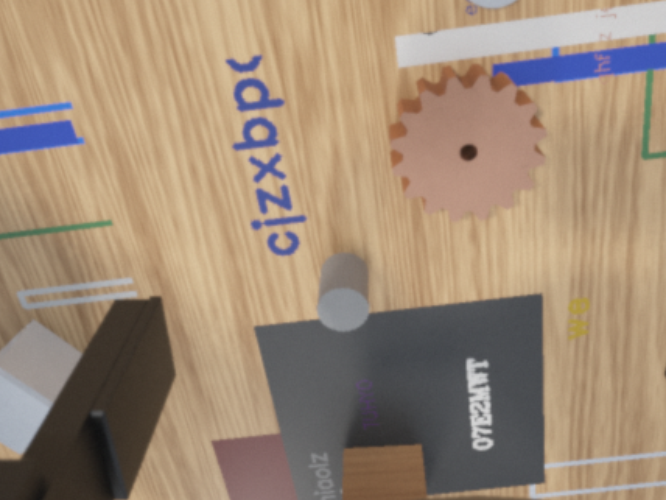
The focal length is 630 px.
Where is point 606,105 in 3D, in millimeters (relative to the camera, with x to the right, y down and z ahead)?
(93, -49, 208)

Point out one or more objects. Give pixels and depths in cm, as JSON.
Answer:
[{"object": "cube", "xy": [19, 387], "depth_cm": 23.9}, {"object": "block", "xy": [382, 477], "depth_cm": 27.5}, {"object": "cap", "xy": [343, 292], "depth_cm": 22.1}, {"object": "gear", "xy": [456, 125], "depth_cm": 19.8}]

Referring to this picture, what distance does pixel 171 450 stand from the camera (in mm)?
295

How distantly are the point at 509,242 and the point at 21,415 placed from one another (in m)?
0.192

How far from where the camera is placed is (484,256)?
23.9 cm

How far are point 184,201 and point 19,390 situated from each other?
0.090 m

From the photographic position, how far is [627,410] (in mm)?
275

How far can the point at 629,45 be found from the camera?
0.649 ft

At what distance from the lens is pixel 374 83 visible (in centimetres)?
20.8

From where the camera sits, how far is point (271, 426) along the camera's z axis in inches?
11.26

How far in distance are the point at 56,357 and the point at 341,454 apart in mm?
127

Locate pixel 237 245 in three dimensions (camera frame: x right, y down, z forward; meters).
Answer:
(-0.036, -0.002, 0.241)

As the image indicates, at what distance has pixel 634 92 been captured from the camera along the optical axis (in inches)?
8.09

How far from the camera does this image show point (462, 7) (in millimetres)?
194
